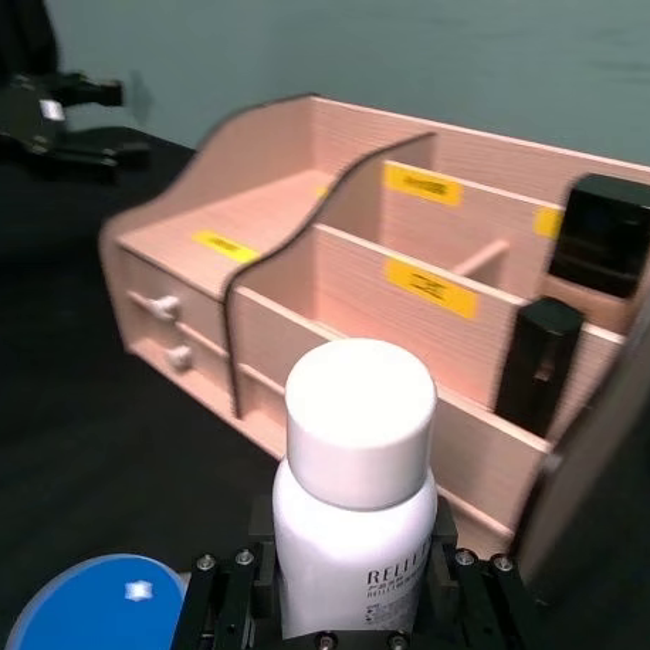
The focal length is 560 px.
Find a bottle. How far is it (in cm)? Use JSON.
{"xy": [354, 483], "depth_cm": 11.8}
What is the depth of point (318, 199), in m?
0.389
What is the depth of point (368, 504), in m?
0.121
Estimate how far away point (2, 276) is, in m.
0.466
